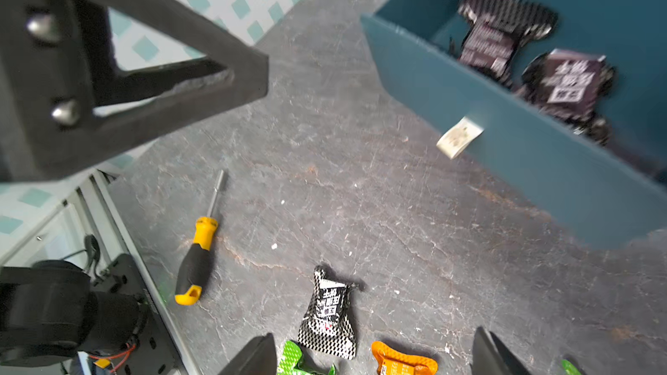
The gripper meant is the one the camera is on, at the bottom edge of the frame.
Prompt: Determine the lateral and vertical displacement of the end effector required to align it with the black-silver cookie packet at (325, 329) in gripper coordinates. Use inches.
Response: left by 1.9 in, down by 6.9 in

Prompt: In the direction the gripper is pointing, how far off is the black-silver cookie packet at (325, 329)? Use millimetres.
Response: 158 mm

